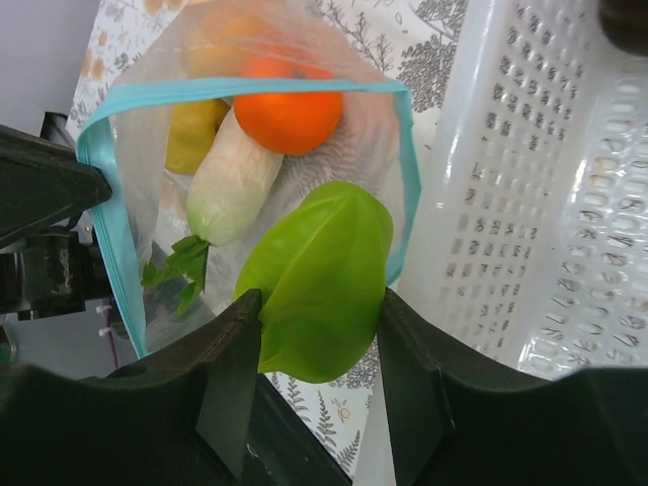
The spot at pixel (260, 401) has a depth from the camera of 14.0 inches.
By my estimate, the spot at pixel (467, 91) is 5.7 inches from the camera.
The camera depth at the spot at pixel (589, 184) is 8.2 inches.
Going straight from the spot at pixel (467, 91) to the spot at pixel (260, 401) covers 12.1 inches.
The estimated depth of the spot at pixel (374, 347) from the camera is 11.3 inches.
From the lens, the spot at pixel (29, 188) is about 5.3 inches away.
Looking through the camera, the spot at pixel (21, 170) is about 5.2 inches away.
From where the picture was taken, the spot at pixel (586, 203) is about 8.2 inches away.
